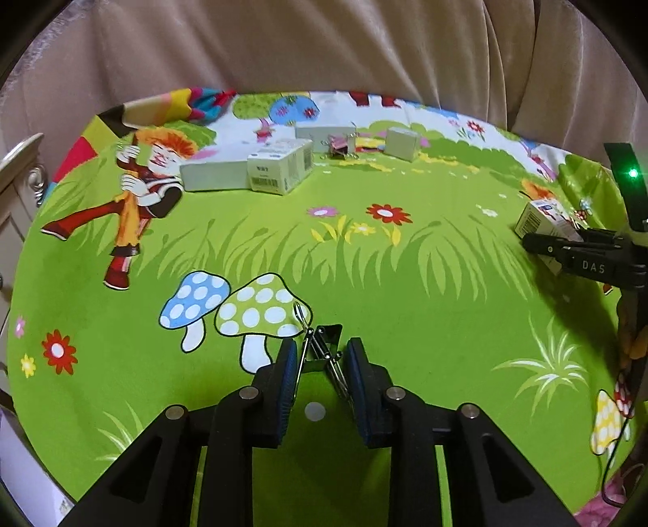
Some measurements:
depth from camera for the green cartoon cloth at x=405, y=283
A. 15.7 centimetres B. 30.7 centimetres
A. 15.7 centimetres
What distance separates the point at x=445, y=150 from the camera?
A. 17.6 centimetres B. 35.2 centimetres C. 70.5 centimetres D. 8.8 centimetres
B. 35.2 centimetres
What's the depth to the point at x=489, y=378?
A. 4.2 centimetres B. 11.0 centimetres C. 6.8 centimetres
B. 11.0 centimetres
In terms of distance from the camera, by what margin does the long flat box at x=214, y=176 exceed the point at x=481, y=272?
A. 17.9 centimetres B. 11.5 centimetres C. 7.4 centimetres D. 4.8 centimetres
C. 7.4 centimetres
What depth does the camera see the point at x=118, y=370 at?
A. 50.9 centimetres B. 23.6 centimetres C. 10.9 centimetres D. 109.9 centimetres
C. 10.9 centimetres
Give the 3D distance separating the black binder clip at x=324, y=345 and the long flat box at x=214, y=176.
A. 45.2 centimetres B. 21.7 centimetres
B. 21.7 centimetres
